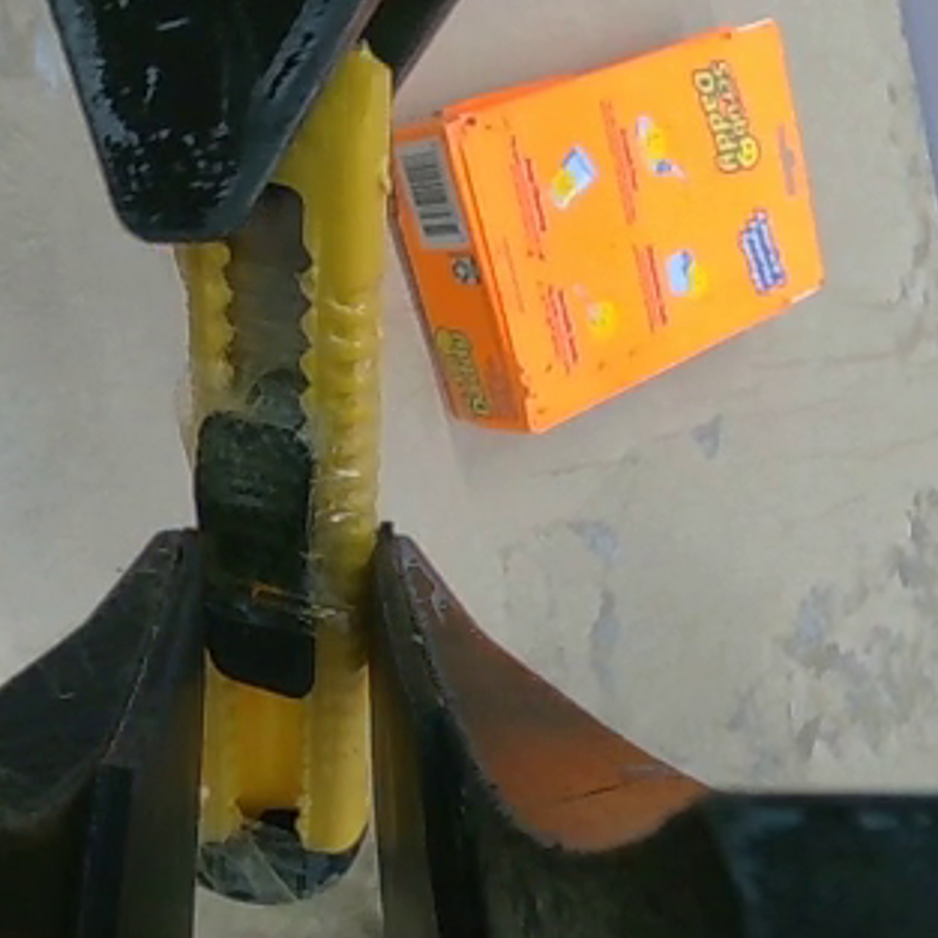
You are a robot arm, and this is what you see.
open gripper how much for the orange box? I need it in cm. 10
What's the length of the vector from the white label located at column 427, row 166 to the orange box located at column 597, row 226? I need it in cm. 6
